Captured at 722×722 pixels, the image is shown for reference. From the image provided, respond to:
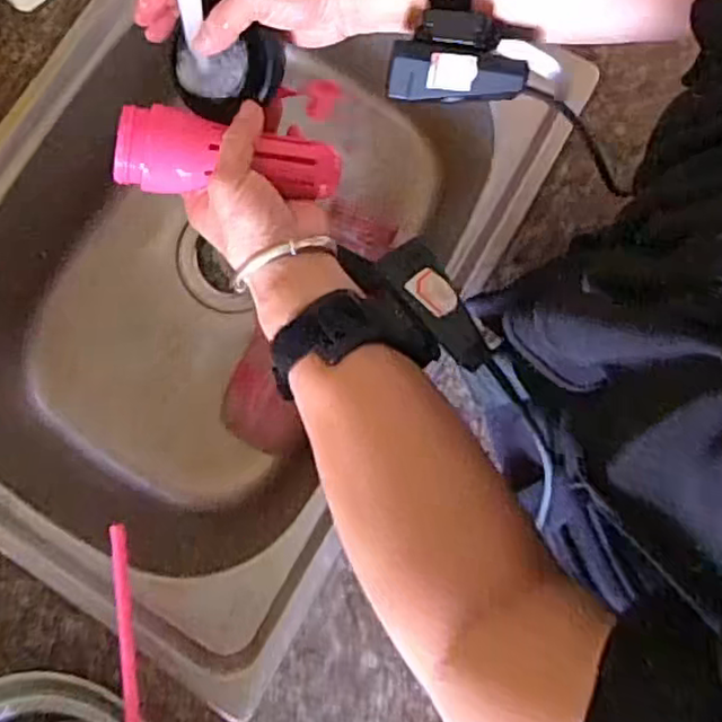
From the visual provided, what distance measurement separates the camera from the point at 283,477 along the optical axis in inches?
27.22

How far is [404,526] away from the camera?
11.89 inches

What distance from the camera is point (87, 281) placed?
0.70 meters

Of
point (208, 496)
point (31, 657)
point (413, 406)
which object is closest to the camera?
point (413, 406)

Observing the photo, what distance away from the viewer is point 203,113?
15.76 inches

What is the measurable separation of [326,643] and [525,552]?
288 mm

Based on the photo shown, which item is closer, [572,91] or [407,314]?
[407,314]

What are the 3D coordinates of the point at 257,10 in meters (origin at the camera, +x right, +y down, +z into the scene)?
(-0.055, -0.189, 0.354)

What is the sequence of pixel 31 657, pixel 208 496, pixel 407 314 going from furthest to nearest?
pixel 208 496 → pixel 31 657 → pixel 407 314

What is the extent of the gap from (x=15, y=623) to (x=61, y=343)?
25.7cm

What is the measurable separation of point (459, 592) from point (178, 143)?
10.33 inches

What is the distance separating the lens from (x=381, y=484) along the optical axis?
0.31 metres

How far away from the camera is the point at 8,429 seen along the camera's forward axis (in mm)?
653

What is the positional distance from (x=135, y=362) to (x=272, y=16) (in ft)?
1.40

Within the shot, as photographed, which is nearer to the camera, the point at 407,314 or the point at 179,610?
the point at 407,314

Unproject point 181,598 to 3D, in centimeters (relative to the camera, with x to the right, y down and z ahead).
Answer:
(-12.7, 15.3, 54.1)

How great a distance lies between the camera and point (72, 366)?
0.69 m

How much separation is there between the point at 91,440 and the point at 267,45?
42.8cm

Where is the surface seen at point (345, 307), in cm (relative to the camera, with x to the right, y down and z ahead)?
(-0.9, -3.0, 36.3)

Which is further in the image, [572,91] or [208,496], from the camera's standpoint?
[208,496]

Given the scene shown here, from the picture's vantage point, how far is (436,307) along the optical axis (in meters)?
0.37

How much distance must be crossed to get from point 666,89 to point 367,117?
0.914ft

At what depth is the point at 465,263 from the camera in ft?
1.77
